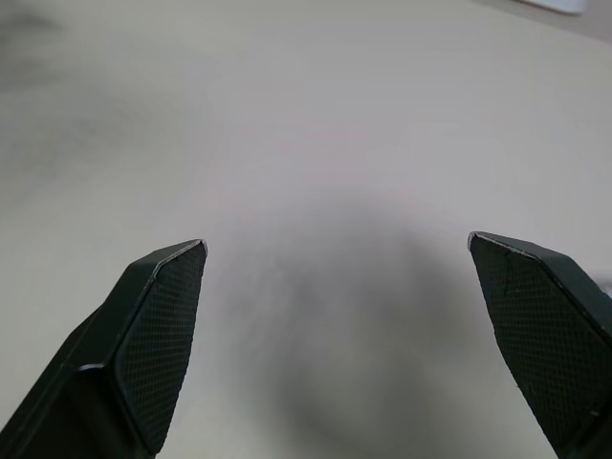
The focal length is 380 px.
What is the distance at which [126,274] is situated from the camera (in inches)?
2.83

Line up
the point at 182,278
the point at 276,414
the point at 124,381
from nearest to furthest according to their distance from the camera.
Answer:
the point at 124,381 < the point at 182,278 < the point at 276,414

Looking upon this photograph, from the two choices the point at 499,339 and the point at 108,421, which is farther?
the point at 499,339

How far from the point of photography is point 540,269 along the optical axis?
72mm

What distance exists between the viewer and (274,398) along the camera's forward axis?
122 mm

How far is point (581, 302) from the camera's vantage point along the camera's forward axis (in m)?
0.063

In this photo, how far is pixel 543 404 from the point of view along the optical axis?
0.231 ft

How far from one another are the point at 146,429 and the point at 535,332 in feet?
0.244

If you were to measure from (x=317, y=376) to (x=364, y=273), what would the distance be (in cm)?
4.5

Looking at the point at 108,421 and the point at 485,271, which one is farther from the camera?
the point at 485,271

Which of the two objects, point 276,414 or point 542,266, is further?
point 276,414

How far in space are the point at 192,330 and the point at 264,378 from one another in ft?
0.157

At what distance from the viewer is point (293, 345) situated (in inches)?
5.40

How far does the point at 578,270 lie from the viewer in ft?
0.228

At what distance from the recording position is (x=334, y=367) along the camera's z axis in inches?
5.17

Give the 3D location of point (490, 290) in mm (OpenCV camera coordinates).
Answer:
(46, 15, 91)

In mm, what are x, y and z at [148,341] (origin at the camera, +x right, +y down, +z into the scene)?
(-27, 20, 66)

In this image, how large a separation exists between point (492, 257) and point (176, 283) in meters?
0.073

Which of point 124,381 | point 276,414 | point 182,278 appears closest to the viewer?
point 124,381

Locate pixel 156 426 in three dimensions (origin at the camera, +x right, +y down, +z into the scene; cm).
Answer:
(-2.6, 3.5, 6.7)

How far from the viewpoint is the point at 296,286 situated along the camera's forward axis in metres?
0.153

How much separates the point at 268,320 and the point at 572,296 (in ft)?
0.331
